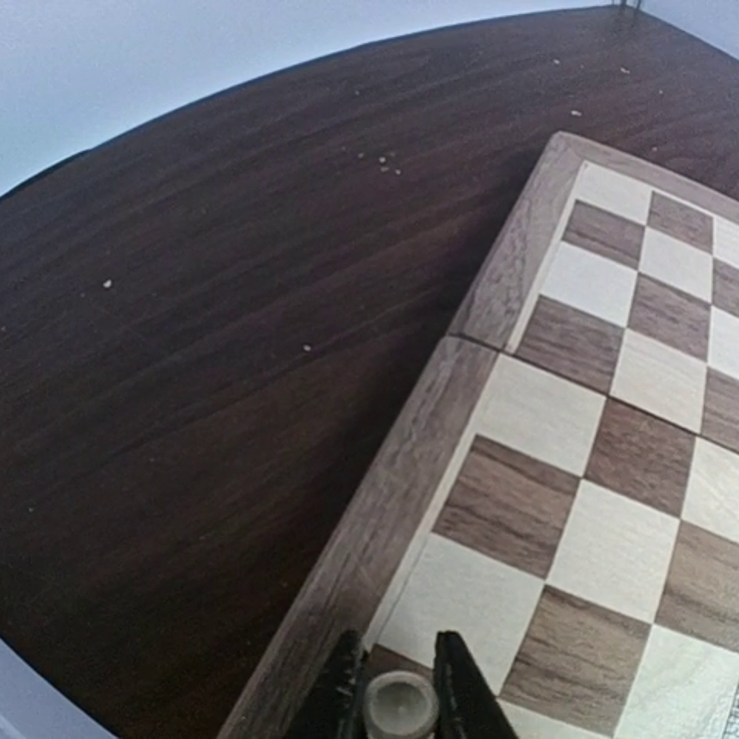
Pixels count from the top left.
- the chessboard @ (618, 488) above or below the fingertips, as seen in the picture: Above
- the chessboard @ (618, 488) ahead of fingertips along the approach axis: 1.7 inches
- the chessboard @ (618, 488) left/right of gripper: Right
